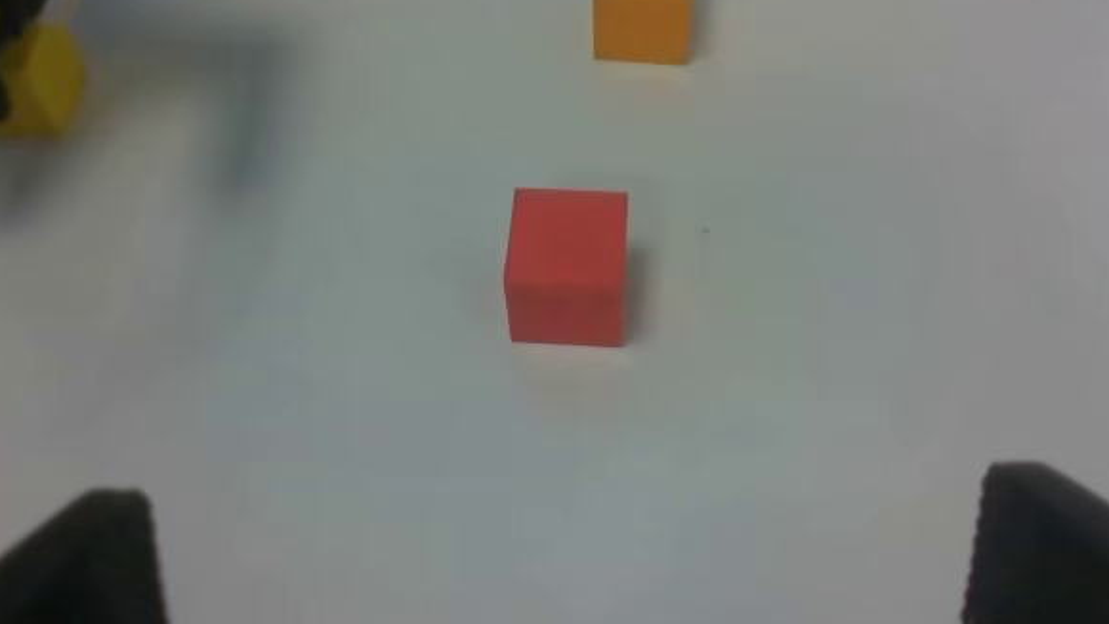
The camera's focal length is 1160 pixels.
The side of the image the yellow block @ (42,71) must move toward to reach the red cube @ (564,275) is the right.
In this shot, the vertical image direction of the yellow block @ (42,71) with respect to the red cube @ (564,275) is up.
